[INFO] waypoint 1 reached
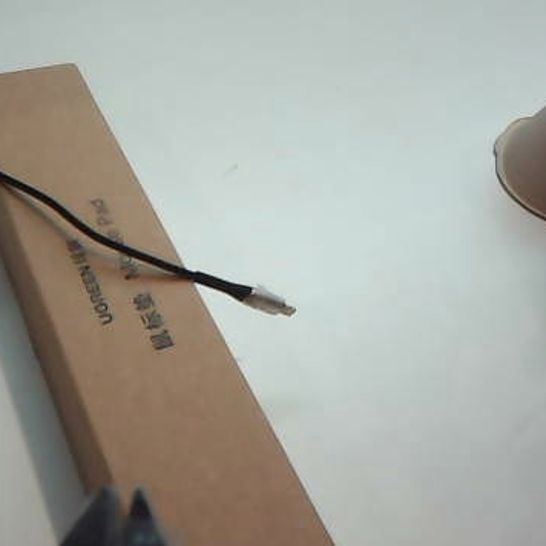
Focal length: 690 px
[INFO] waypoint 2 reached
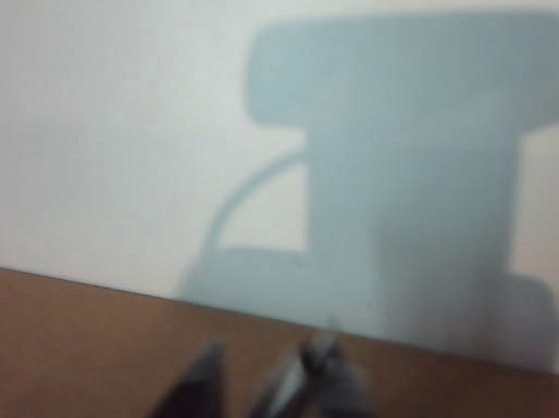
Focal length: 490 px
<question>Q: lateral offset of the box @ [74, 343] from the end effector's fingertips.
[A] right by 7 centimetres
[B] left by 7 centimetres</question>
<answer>[B] left by 7 centimetres</answer>
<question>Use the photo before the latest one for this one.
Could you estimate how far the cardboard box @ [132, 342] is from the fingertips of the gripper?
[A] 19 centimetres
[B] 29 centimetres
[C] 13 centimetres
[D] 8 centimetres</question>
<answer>[A] 19 centimetres</answer>
